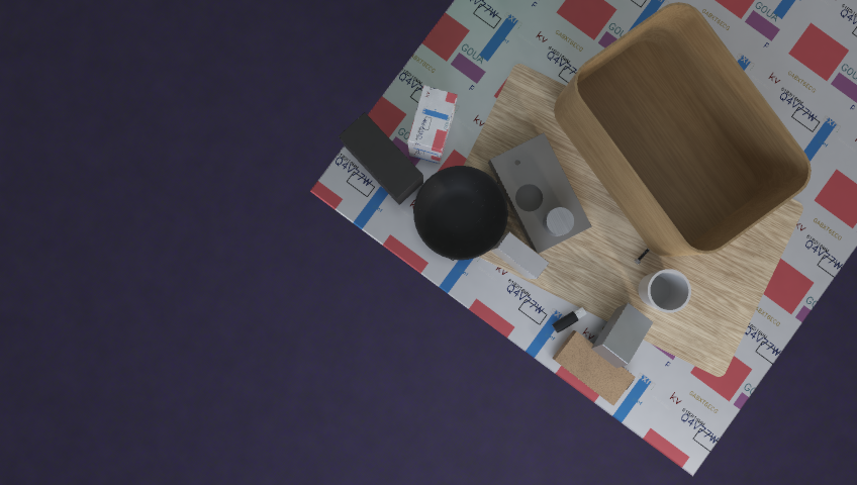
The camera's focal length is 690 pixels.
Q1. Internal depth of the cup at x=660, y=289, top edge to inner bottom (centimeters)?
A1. 6

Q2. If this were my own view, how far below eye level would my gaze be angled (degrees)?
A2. 87

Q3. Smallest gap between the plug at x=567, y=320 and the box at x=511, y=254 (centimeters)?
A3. 8

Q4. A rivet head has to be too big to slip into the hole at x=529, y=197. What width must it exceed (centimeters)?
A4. 4

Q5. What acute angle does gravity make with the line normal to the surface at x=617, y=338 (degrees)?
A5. 19

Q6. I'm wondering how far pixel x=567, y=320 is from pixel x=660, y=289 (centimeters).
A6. 15

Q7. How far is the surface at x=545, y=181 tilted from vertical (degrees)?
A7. 90

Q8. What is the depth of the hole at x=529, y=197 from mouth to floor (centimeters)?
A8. 2

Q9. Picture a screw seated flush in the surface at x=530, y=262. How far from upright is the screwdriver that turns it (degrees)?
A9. 0

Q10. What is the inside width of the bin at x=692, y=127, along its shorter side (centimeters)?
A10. 19

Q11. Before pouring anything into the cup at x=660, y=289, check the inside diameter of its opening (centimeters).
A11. 5

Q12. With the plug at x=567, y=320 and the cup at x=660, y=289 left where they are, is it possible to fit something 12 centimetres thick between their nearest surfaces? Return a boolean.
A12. False

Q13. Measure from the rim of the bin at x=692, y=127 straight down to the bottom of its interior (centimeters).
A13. 14

